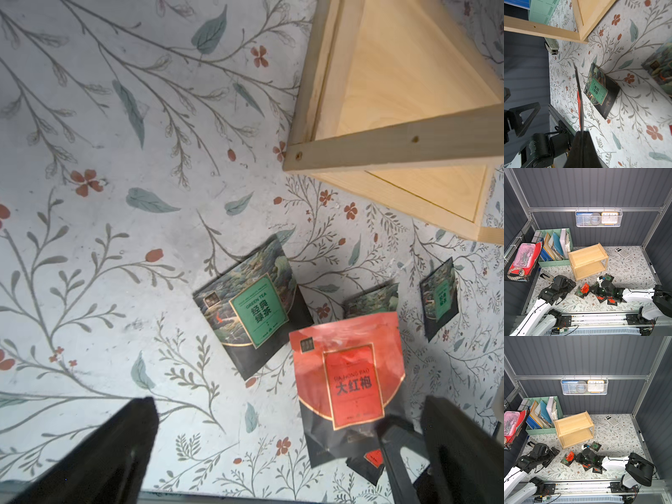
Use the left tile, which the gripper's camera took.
fingertips to the green bag at (x=254, y=312) along approach axis: 122 mm
required lateral move for the green bag at (x=254, y=312): left
